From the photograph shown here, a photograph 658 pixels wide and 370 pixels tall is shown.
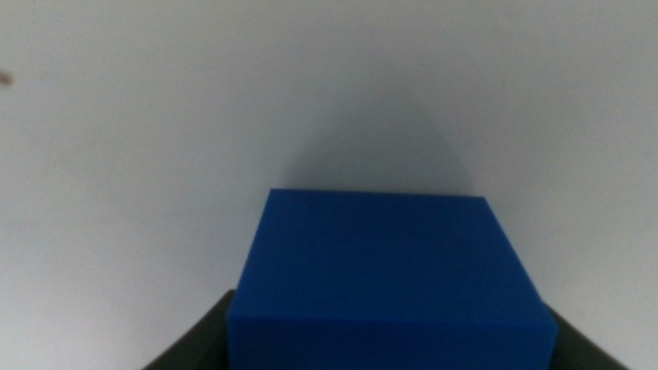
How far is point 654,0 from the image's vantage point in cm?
12.1

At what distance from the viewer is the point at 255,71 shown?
0.413ft

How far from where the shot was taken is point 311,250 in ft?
0.35

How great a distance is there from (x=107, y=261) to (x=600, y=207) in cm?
12.7

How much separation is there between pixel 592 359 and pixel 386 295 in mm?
34

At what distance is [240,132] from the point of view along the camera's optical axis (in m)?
0.13

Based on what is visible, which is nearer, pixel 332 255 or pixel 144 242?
pixel 332 255

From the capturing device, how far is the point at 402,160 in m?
0.13

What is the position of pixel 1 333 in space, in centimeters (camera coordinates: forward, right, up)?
(15.5, -9.0, -4.1)

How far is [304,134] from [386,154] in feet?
0.07

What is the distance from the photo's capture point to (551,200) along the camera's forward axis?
0.14 m

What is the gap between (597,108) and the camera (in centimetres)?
13.0

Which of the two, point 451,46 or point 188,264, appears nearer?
point 451,46

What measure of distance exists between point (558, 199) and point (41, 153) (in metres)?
0.13

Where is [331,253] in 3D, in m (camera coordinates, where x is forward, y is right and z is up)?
(0.107, 0.000, -0.013)

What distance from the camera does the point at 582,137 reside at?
13.3 cm

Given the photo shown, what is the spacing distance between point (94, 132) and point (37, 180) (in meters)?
0.02

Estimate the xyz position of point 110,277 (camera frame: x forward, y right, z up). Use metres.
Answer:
(0.148, -0.058, -0.024)

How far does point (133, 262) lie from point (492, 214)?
0.301ft

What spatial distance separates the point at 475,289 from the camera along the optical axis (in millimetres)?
98

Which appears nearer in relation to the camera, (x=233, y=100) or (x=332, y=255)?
(x=332, y=255)
